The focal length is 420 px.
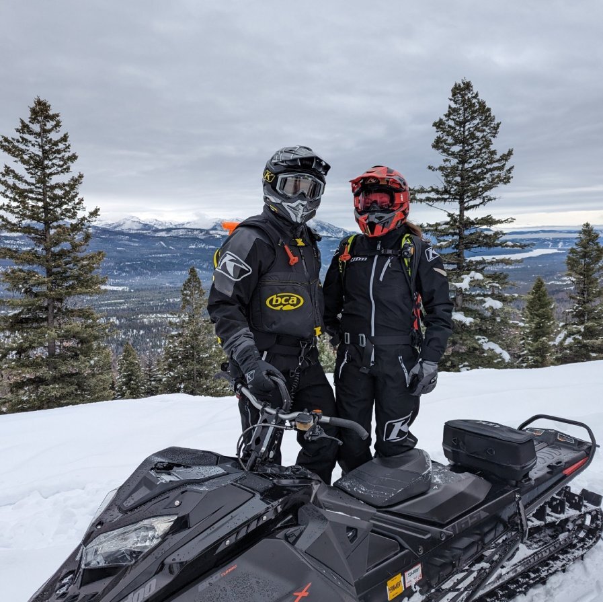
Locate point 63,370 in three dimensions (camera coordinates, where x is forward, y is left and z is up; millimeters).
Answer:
(15234, 8568, -2517)

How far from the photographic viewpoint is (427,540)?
2.22 meters

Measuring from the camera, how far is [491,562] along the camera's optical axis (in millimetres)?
2406

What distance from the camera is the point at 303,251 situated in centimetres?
275

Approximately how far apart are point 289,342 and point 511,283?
14694 mm

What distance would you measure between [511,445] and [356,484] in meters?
1.03

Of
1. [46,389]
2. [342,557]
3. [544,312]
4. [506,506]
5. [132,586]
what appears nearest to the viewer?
[132,586]

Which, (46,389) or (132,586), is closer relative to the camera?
(132,586)

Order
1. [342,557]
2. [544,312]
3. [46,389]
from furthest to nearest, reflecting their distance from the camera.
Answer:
[544,312]
[46,389]
[342,557]

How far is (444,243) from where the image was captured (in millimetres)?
15438

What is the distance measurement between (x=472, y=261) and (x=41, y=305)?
15813 mm

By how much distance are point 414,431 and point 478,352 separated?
1126 centimetres

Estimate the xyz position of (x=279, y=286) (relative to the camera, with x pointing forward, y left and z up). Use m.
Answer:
(2.57, 0.13, 0.09)

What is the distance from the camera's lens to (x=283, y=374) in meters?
2.70

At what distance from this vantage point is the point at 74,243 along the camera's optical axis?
15.5 meters

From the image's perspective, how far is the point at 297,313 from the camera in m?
2.59

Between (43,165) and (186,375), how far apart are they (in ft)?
37.9

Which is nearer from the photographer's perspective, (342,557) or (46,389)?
(342,557)

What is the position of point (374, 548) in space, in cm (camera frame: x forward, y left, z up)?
(205, -35, -120)

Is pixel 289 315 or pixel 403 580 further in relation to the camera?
pixel 289 315

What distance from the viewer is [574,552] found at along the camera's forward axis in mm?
2758

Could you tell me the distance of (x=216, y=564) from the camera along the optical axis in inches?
61.2

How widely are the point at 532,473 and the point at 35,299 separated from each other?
53.2ft
